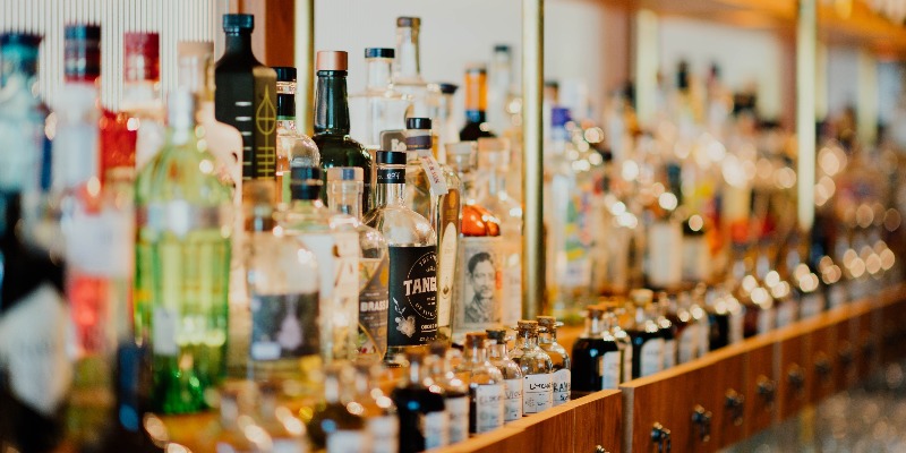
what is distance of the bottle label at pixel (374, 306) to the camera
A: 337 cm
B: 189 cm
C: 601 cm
B: 189 cm
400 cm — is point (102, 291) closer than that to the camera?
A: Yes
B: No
A: Yes
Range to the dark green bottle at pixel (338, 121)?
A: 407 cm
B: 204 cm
B: 204 cm
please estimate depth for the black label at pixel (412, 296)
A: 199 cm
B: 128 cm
A: 199 cm
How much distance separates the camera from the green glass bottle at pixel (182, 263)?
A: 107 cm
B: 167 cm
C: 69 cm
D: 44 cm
B: 167 cm
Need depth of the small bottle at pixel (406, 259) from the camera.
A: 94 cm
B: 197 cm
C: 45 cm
B: 197 cm
